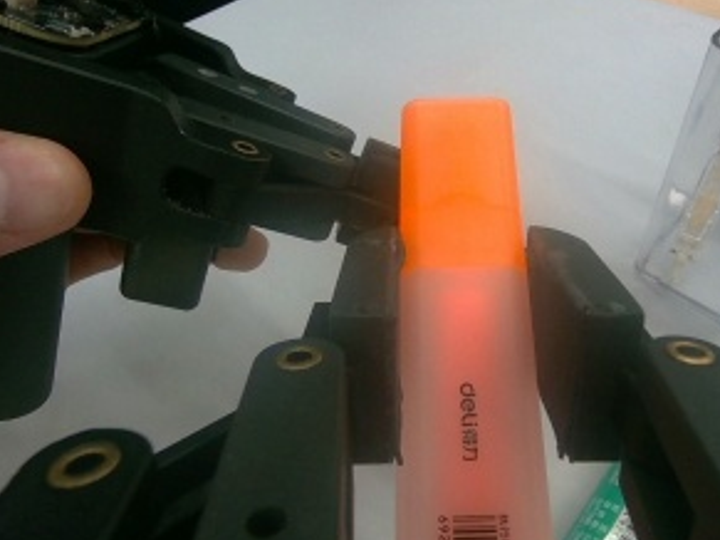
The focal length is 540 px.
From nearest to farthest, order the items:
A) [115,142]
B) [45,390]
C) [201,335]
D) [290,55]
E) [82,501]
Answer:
[82,501], [115,142], [45,390], [201,335], [290,55]

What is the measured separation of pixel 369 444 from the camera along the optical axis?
80mm

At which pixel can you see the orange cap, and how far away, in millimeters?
[458, 167], 103 millimeters

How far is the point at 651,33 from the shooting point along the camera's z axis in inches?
12.93

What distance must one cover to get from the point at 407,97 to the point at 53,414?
235 millimetres

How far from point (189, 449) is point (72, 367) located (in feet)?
0.615

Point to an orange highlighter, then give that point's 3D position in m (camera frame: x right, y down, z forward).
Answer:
(463,352), at (0.018, 0.014, 0.090)

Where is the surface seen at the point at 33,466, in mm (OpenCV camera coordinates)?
(-34, 21, 60)

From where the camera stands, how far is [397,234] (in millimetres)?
102

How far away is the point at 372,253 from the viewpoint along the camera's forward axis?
9.4 cm

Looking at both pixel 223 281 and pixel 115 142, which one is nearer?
pixel 115 142

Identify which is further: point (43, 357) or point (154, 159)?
point (43, 357)

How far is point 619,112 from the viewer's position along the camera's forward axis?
0.282 metres

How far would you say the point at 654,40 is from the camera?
32.3cm

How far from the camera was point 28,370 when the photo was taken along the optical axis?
165mm

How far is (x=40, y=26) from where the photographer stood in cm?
11.3

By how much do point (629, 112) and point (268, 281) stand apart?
8.37 inches

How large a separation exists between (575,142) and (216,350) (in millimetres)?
203

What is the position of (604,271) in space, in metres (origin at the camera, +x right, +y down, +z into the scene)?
(0.039, 0.000, 0.082)
